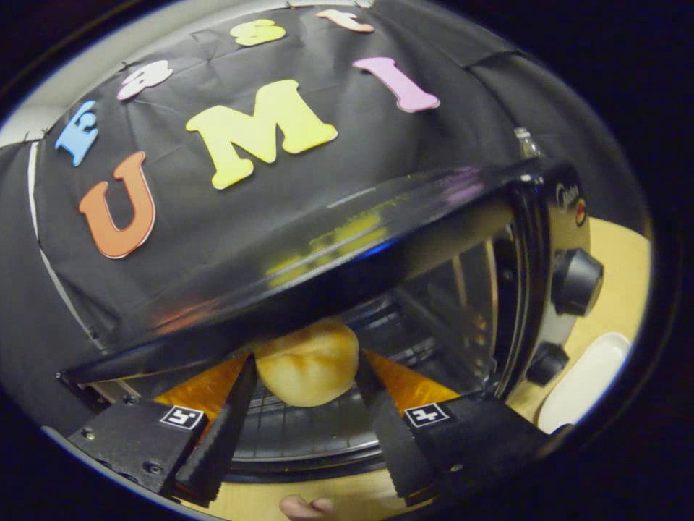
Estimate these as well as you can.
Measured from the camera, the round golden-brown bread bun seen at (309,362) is 111 mm away.
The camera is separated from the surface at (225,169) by 466 mm.
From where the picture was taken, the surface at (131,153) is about 363 mm away.
